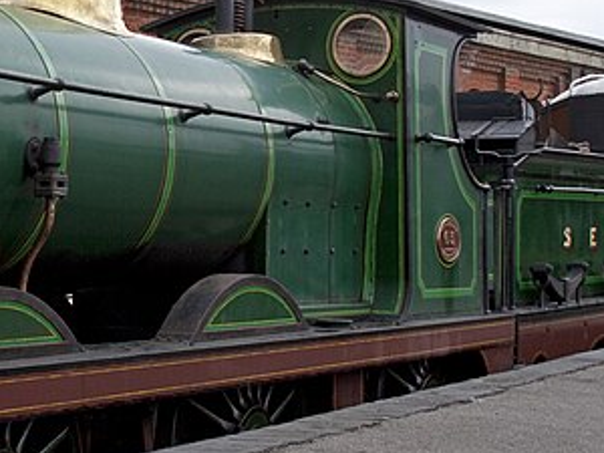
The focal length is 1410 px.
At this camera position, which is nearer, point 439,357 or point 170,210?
point 170,210

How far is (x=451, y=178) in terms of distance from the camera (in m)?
8.98

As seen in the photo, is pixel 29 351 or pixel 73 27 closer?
pixel 29 351

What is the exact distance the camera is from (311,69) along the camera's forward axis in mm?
8532

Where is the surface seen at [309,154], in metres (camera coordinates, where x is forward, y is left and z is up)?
(7.98, -0.04, 0.41)

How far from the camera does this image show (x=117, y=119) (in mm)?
6404

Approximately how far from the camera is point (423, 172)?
8.66m

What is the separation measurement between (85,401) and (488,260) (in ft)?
14.5

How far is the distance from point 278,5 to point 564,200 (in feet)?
10.6

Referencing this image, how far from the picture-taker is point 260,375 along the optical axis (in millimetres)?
6852

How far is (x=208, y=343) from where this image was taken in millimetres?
6572

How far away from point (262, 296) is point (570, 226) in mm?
4608

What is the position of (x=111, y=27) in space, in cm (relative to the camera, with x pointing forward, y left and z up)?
(704, 96, 100)

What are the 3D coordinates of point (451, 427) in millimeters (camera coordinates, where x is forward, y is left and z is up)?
(6728, -693, -932)

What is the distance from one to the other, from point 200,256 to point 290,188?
77 centimetres

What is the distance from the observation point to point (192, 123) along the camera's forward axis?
6899 millimetres

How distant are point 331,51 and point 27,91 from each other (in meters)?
3.15

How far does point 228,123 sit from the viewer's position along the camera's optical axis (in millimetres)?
7226

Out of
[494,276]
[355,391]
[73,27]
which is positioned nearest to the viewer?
[73,27]

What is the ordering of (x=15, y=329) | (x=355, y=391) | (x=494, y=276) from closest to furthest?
1. (x=15, y=329)
2. (x=355, y=391)
3. (x=494, y=276)

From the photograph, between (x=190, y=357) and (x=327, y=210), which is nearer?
(x=190, y=357)

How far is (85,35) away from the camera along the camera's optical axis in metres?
6.63

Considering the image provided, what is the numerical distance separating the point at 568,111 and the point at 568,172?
495cm
